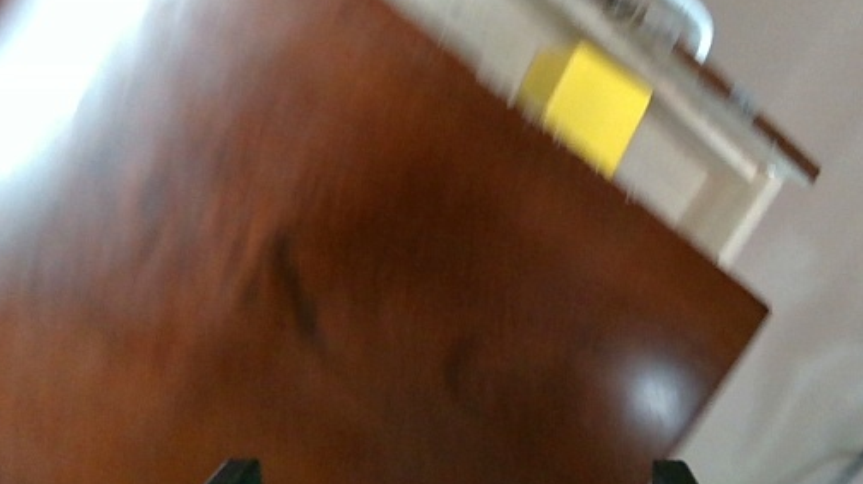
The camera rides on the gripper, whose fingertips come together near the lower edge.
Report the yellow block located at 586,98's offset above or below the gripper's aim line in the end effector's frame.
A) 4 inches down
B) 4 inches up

B)

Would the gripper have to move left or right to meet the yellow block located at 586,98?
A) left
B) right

B)

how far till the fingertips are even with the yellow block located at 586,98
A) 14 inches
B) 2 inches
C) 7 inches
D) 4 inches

C)

